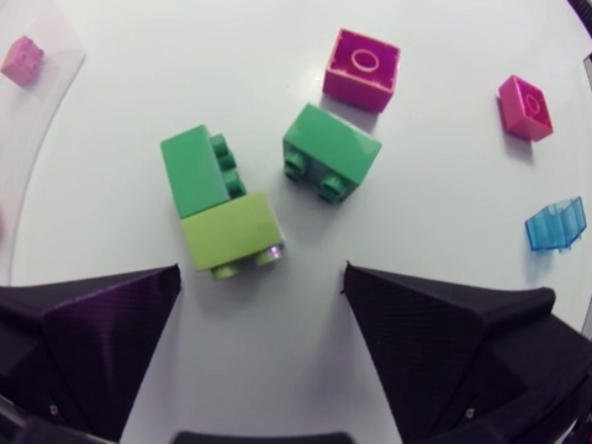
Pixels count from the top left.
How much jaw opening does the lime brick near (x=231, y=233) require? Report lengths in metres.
0.020 m wide.
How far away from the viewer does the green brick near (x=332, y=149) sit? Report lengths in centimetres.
It's roughly 9.3 cm from the lens.
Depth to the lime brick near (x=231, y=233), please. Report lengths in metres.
Estimated at 0.090 m.
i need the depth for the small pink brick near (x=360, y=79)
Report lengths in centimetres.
Approximately 10.7 cm.
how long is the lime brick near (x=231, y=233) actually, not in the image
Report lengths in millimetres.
It's 30 mm long.
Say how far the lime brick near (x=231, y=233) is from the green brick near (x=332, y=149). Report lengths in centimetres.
Roughly 4.4 cm.
